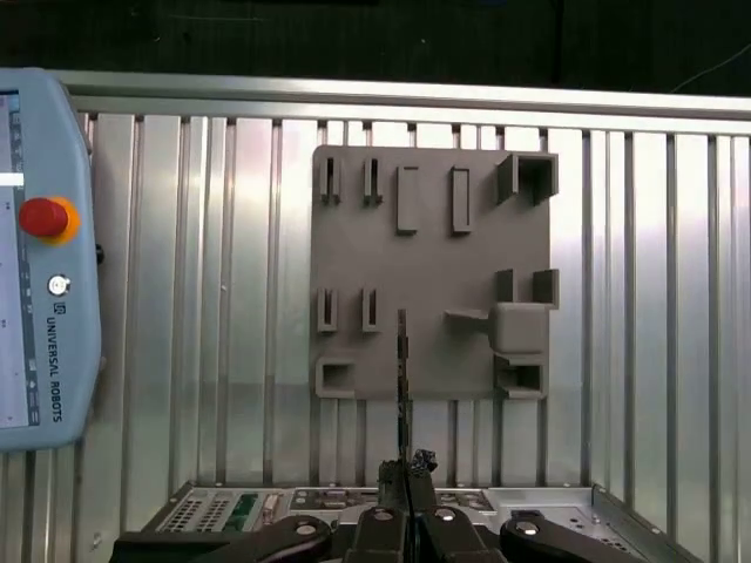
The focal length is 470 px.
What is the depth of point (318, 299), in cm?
37.2
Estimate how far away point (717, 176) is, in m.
0.423
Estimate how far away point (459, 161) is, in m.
0.405
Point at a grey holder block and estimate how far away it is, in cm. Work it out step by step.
Pixel: (525, 173)
Edge pixels: (496, 178), (556, 178)
Apparent size = 556 - 496 = 60 px
Real size ≈ 4.9 cm
Depth = focal length × real size / apparent size = 470 × 4.9 / 60 = 38.4 cm
